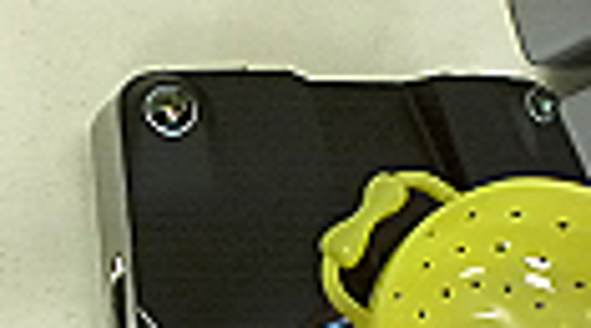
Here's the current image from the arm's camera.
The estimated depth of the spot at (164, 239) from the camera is 43 centimeters.
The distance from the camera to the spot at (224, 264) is 44 centimeters.
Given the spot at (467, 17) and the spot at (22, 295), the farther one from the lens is the spot at (467, 17).
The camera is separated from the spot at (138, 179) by 45 centimeters.
